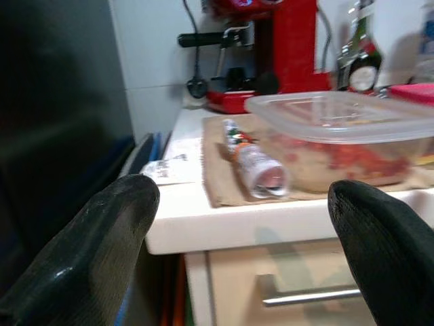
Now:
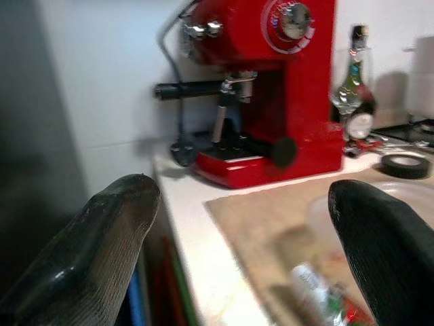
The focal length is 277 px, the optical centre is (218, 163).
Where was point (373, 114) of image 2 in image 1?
[378, 68]
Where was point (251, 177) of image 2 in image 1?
[242, 105]
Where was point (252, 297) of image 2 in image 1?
[198, 148]
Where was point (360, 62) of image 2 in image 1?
[365, 18]
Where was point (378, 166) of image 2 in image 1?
hidden
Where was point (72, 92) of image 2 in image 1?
[125, 43]
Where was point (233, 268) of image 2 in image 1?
[197, 140]
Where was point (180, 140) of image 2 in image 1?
[195, 78]
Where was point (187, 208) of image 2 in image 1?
[189, 122]
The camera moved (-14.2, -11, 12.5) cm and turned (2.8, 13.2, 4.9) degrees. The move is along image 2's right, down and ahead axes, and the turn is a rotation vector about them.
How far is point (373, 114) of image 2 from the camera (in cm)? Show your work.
In image 1: (378, 68)
Lens distortion: small
With the camera's turn undone = (378, 68) rotated by (-2.8, -13.2, -4.9) degrees = (293, 82)
Parallax in x = 293 - 373 = -80 px
Pixels from centre = 293 - 218 = 75 px
Depth = (focal length · move right - pixels from centre · move ahead) / parallax = (277 · (-14.2) - 75 · 12.5) / (-80) = (-3933.4 - 937.5) / (-80) = -4870.9 / (-80) = 60.9 cm
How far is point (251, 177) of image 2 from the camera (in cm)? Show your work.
In image 1: (242, 105)
Lens distortion: small
With the camera's turn undone = (242, 105) rotated by (-2.8, -13.2, -4.9) degrees = (173, 120)
Parallax in x = 173 - 251 = -78 px
Pixels from centre = 173 - 218 = -45 px
Depth = (focal length · move right - pixels from centre · move ahead) / parallax = (277 · (-14.2) - (-45) · 12.5) / (-78) = (-3933.4 - (-562.5)) / (-78) = -3370.9 / (-78) = 43.2 cm
